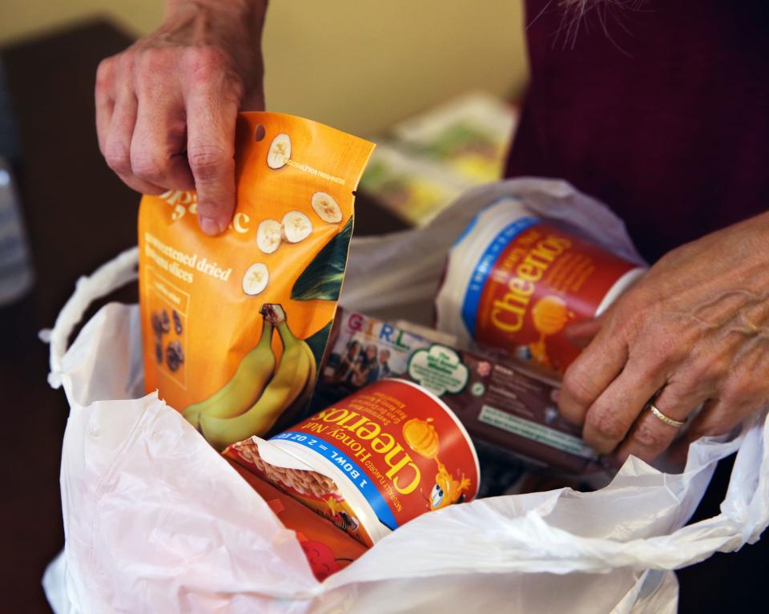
### Estimate the real-world distance between the orange snack bag at x=249, y=278 and the plastic bag handle at x=83, y=300. (Unit: centimetres) No need to be exact. Use a full sentence.
distance from the orange snack bag at x=249, y=278 to the plastic bag handle at x=83, y=300 is roughly 12 cm

